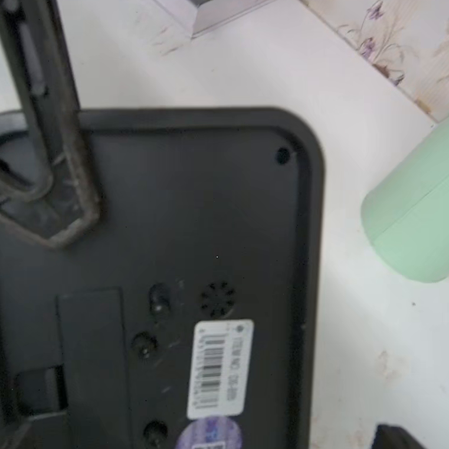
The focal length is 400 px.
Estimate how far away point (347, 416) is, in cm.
29.6
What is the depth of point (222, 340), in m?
0.12
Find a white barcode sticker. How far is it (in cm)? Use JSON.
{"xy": [223, 339], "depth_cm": 11.8}
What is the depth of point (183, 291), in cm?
11.1
